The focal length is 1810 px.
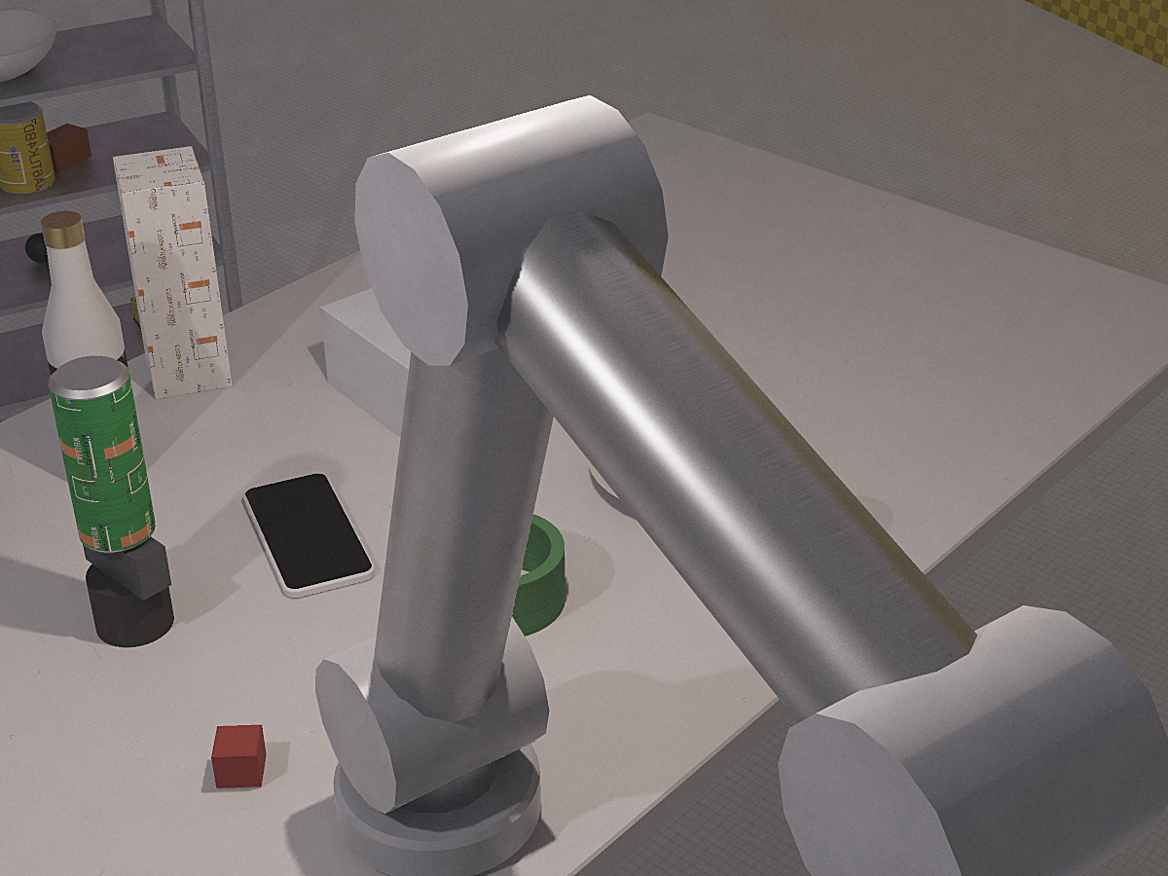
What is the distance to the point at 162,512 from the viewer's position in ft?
4.748

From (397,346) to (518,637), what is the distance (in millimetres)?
468

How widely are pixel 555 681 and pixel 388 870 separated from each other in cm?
20.9

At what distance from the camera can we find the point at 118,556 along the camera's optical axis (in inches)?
50.22

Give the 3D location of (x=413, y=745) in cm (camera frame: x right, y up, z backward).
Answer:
(-10.0, -17.9, -105.7)

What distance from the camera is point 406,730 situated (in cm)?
105.6

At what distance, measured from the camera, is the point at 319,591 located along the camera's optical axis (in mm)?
1356

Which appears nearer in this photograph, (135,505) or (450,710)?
(450,710)

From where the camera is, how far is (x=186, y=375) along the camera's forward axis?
5.203 feet

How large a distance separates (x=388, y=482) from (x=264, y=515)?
0.357 ft

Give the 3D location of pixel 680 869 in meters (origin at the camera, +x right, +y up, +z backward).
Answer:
(0.109, -0.486, -2.040)

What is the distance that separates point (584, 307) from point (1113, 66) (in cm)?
353.0

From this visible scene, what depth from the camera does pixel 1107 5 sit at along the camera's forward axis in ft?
13.508

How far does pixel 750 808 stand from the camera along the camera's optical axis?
211.8cm

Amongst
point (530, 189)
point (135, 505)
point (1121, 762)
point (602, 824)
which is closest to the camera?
point (1121, 762)

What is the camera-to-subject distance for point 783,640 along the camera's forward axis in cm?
69.8
